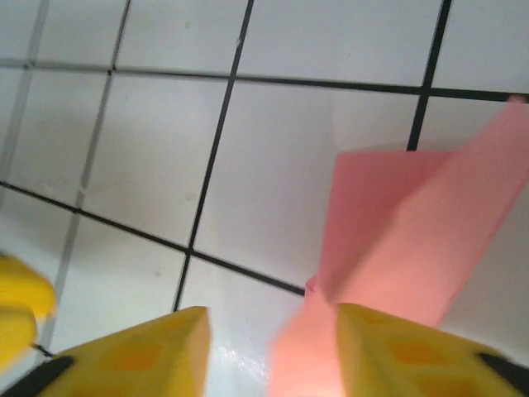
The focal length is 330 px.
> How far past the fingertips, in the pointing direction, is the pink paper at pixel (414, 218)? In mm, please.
53 millimetres
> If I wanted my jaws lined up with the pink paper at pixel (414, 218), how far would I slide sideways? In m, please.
0.062 metres to the right
